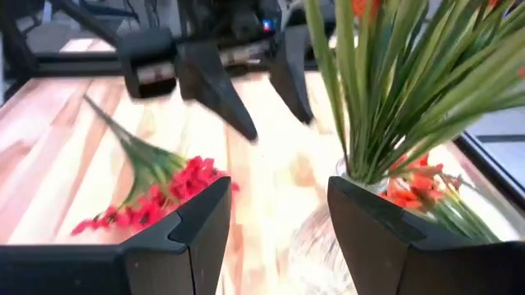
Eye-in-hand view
how much left or right till im lined up with the loose spray at (x=152, y=188)
No need to be exact. Answer: Just about 14 cm left.
Distance from the jaw tips to the loose spray at (x=152, y=188) along the approach axis? No need to be exact. Answer: Roughly 17 cm ahead of the tips.
